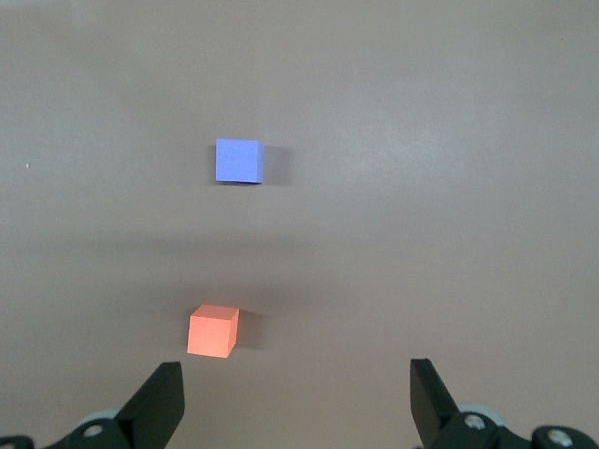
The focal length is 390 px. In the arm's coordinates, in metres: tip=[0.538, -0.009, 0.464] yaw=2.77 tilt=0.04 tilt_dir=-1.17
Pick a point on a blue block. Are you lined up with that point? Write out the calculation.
Blue block: at (238, 157)
Going straight down, the gripper lands at: (320, 238)
Gap right in the image: about -0.114 m
Gap up in the image: about 0.124 m
Image right, in the arm's axes = (cos(yaw), sin(yaw)) = (cos(2.77), sin(2.77)) = (-0.932, 0.363)
Image up, in the arm's axes = (-sin(yaw), cos(yaw)) = (-0.363, -0.932)
Move = gap right * image right + gap up * image up = -0.114 * (-0.932, 0.363) + 0.124 * (-0.363, -0.932) = (0.061, -0.157) m
Goal = tip + move = (0.538, -0.009) + (0.061, -0.157) = (0.599, -0.166) m
Length of the move = sqrt(0.061^2 + (-0.157)^2) = 0.168 m
Lined up (within 0.02 m)? 0.168 >= 0.02, so no
